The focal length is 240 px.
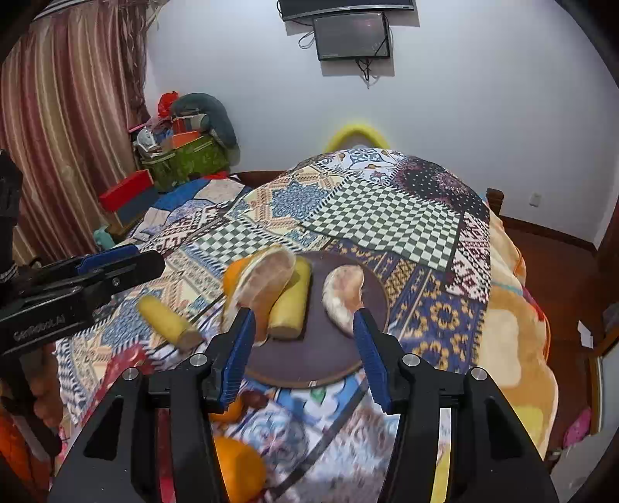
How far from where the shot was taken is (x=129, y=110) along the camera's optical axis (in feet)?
4.238

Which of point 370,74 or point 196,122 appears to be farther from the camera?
point 196,122

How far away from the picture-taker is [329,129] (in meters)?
1.320

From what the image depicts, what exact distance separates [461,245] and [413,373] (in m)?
0.350

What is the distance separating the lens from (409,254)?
1.091ft

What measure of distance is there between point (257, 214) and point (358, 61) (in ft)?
3.813

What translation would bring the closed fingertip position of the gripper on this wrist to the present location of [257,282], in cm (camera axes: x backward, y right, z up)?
(-11.1, -4.6, 1.0)

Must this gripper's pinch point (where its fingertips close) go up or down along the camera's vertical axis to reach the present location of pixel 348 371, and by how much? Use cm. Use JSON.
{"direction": "down", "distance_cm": 6.8}

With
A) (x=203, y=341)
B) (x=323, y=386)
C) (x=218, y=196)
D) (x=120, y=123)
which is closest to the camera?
(x=323, y=386)

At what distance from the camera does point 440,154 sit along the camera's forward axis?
3.751 feet

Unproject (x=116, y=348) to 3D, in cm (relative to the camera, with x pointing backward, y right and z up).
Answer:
(-23.4, -25.2, -12.4)

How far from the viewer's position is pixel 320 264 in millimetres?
321

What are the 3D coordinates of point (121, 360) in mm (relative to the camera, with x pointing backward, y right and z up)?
(-219, -231, -132)

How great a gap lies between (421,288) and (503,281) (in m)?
0.152

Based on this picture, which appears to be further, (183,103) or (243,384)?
(183,103)

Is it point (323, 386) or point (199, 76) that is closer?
point (323, 386)

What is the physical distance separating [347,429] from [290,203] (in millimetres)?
426

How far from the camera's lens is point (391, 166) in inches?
21.18

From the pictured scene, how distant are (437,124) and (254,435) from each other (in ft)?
4.866

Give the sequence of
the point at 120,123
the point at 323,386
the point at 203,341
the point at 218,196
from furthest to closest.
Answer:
the point at 120,123 → the point at 218,196 → the point at 203,341 → the point at 323,386

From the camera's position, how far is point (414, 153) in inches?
47.94

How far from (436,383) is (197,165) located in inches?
67.28

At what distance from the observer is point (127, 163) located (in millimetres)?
1358

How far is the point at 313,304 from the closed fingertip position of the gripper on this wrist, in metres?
0.154

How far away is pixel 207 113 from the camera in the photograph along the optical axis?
135.2 cm

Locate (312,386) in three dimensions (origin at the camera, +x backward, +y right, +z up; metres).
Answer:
(-0.195, 0.009, -0.117)

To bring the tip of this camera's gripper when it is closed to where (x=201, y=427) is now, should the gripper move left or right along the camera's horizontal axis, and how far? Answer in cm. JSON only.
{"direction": "left", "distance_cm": 2.8}
